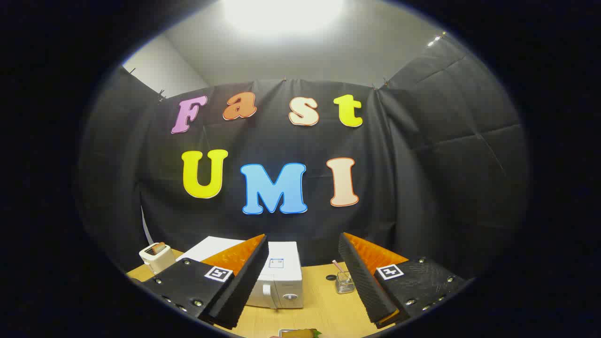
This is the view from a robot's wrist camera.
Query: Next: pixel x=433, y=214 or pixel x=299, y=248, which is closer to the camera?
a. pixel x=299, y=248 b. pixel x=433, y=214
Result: b
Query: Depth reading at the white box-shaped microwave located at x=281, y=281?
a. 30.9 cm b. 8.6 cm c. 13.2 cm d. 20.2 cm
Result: a
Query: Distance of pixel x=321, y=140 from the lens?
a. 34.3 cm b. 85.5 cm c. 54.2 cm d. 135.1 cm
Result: b
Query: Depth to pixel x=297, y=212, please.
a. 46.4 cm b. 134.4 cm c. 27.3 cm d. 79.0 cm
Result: d
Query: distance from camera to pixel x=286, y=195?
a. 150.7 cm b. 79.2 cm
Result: b
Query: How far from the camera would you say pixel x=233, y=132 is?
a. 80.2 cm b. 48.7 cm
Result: a
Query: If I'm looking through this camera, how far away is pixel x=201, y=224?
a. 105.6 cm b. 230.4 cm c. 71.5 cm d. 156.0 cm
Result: c
